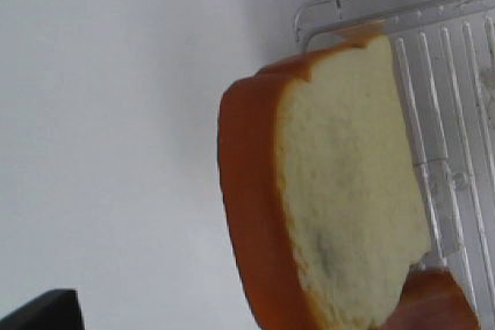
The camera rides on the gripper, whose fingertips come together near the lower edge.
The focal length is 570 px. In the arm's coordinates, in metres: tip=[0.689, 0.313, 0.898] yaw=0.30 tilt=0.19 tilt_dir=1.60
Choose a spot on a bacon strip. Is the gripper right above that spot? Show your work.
Bacon strip: at (432, 328)
Spot straight below the gripper: (289, 177)
Error right in the picture ~ 0.074 m
Error up in the picture ~ -0.075 m
Picture right, in the arm's axes = (cos(yaw), sin(yaw)) = (cos(0.30), sin(0.30)) = (0.955, 0.296)
Picture up, in the arm's axes = (-sin(yaw), cos(yaw)) = (-0.296, 0.955)
Move = error right * picture right + error up * picture up = 0.074 * (0.955, 0.296) + (-0.075) * (-0.296, 0.955) = (0.093, -0.050) m
Goal = tip + move = (0.689, 0.313) + (0.093, -0.050) = (0.782, 0.263) m
Length of the move = sqrt(0.093**2 + (-0.050)**2) = 0.106 m
Lined up (within 0.02 m)? 0.106 >= 0.02, so no
